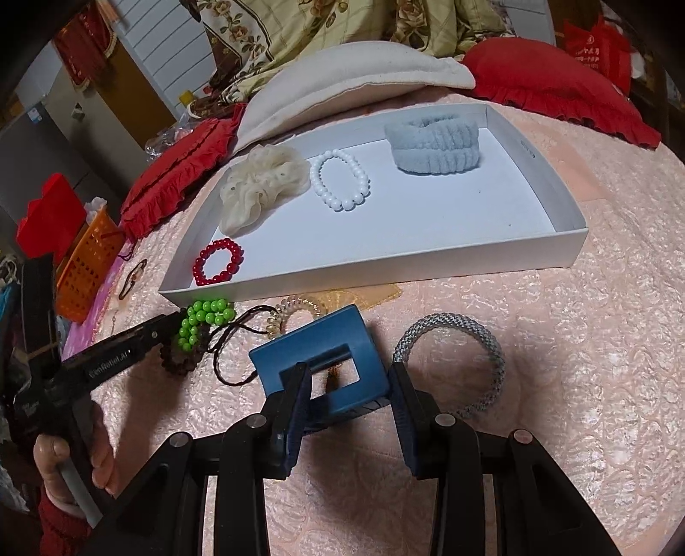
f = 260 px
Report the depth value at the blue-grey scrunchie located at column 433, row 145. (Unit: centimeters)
Approx. 17.6 centimeters.
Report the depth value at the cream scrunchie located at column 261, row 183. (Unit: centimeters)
Approx. 22.7 centimeters.
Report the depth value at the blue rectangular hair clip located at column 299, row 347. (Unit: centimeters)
Approx. 12.7 centimeters.
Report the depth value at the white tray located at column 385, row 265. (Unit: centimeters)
Approx. 14.2 centimeters.
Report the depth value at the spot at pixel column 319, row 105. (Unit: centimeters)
Approx. 30.6 centimeters.
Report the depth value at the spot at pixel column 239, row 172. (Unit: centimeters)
Approx. 27.4 centimeters.
